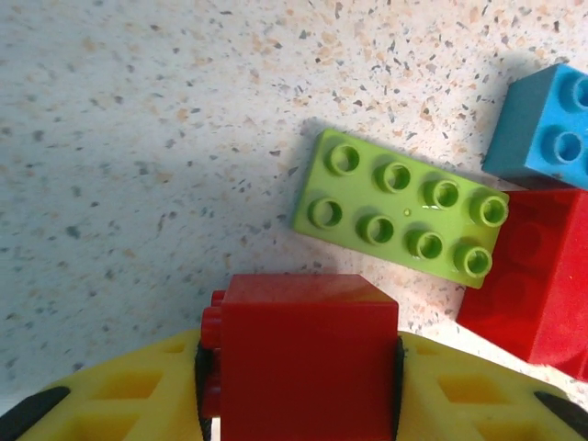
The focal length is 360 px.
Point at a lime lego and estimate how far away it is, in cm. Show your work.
Position in the image: (404, 220)
Endpoints: (385, 260), (417, 160)
Size in pixels = √((417 − 385)² + (260 − 160)²) = 105 px
True size ≈ 3.1 cm
Depth = focal length × true size ÷ size in pixels = 360 × 3.1 ÷ 105 = 10.6 cm
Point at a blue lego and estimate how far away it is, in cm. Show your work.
Position in the image: (543, 128)
Endpoints: (534, 179), (542, 70)
Size in pixels = √((542 − 534)² + (179 − 70)²) = 109 px
True size ≈ 3.3 cm
Depth = focal length × true size ÷ size in pixels = 360 × 3.3 ÷ 109 = 10.9 cm
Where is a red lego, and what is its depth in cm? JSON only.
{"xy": [308, 355], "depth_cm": 7.6}
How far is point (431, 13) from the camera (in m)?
0.115
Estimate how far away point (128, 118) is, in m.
0.104
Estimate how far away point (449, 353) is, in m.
0.076
